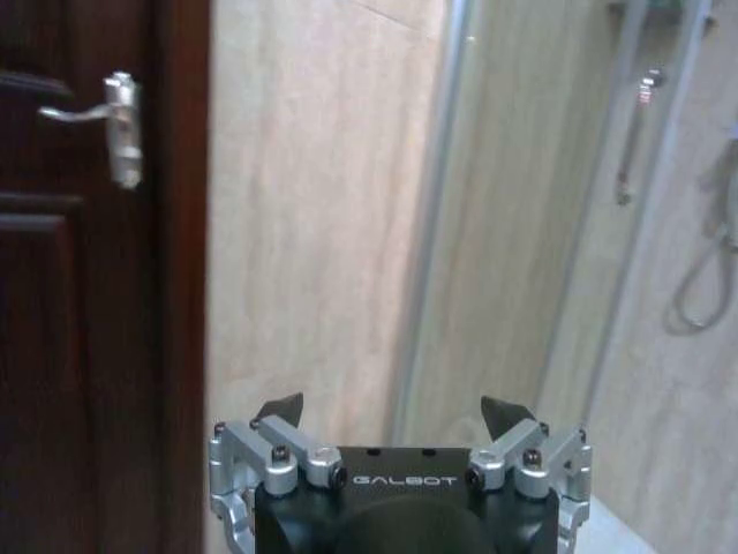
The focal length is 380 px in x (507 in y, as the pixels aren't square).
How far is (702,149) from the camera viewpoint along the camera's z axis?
1.169 metres

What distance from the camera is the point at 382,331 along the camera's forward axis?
1054mm

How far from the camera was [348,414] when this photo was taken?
3.510 feet

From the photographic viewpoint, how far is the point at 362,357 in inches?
41.11

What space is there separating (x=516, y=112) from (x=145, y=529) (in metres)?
1.255

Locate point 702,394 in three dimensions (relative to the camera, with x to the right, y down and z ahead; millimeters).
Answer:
(1027, 260, 1178)

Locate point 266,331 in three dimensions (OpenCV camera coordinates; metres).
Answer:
(-0.251, 0.085, 0.882)

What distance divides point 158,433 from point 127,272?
29.1cm

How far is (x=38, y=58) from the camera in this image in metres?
0.641

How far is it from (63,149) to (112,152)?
7.4 centimetres

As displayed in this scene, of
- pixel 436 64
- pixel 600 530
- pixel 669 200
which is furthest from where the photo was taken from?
pixel 600 530

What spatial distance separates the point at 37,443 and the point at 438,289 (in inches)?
38.52

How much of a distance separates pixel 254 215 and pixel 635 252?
73.1 cm

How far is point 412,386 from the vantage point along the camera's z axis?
1.085m

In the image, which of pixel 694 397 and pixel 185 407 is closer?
pixel 185 407

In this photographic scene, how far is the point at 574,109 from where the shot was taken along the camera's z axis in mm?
1185

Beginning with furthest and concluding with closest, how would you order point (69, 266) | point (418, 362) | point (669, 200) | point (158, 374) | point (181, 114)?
point (669, 200), point (418, 362), point (158, 374), point (69, 266), point (181, 114)

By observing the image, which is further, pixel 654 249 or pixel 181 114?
pixel 654 249

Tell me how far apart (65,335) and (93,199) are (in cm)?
22.2

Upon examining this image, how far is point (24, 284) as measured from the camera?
0.710 metres

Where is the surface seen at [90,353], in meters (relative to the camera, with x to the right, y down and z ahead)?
(-0.601, 0.112, 0.793)

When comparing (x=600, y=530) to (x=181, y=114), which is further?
(x=600, y=530)

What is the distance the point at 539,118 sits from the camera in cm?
103.9
